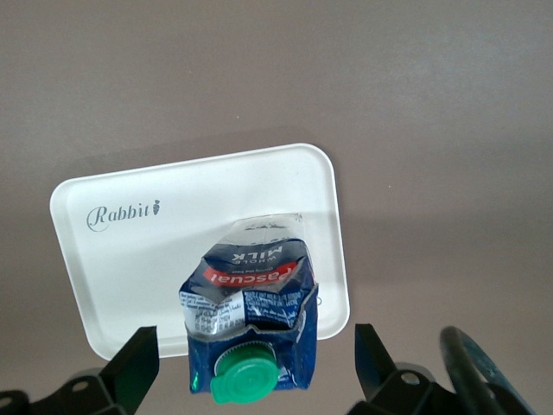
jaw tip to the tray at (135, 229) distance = 0.251 m
